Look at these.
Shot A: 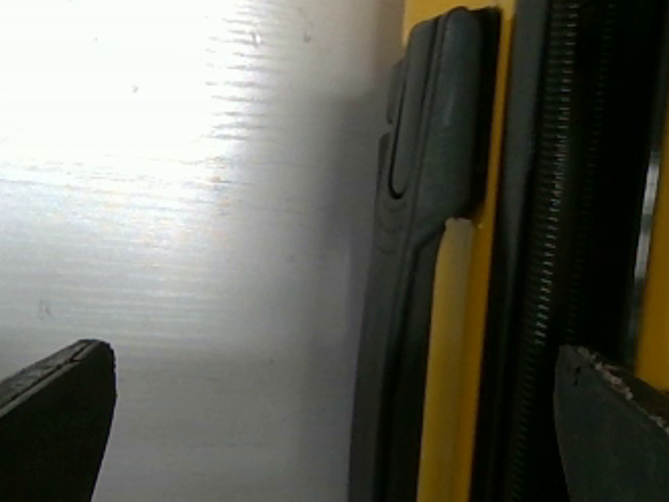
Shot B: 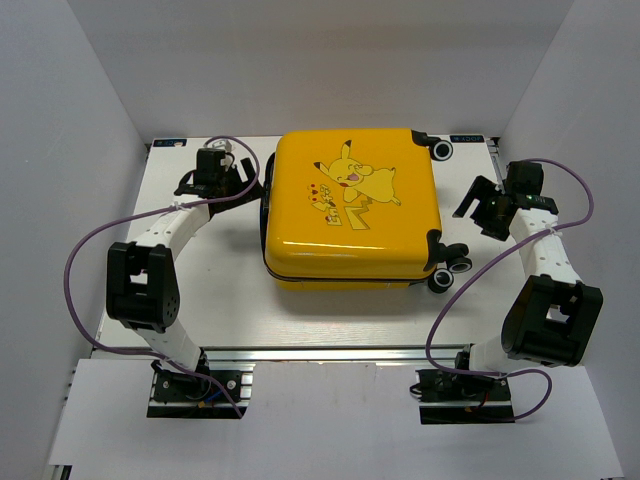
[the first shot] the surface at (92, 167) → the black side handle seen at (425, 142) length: 111 mm
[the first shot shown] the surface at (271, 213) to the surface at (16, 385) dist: 146 mm
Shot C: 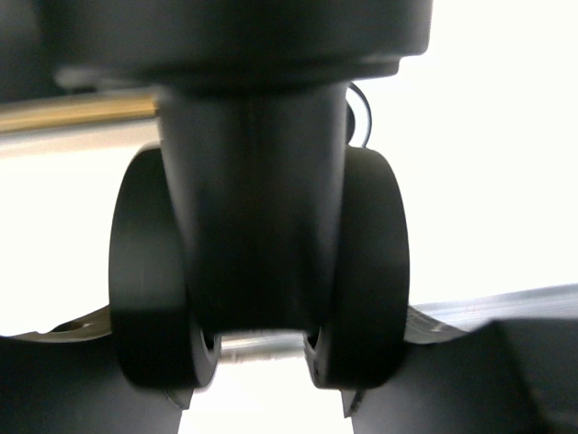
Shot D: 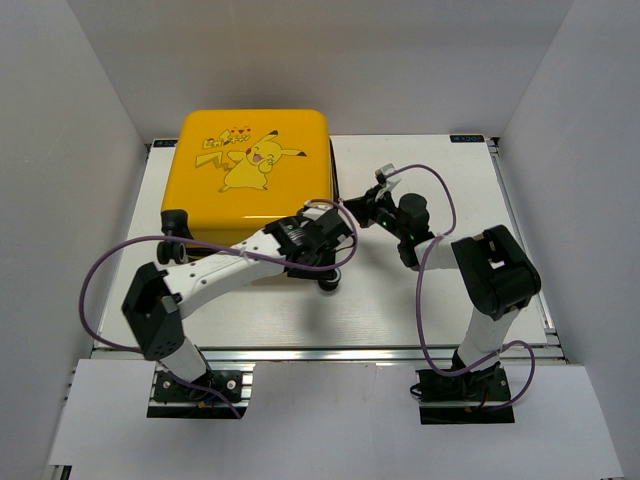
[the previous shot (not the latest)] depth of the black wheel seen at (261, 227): 61 mm
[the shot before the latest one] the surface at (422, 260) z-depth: 295 mm
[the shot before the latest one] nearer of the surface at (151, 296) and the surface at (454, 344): The surface at (454, 344)
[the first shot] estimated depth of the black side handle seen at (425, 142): 176 mm
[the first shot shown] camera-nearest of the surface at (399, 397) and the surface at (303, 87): The surface at (399, 397)
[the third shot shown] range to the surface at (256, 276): 66 mm
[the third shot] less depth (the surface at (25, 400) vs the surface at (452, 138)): The surface at (25, 400)
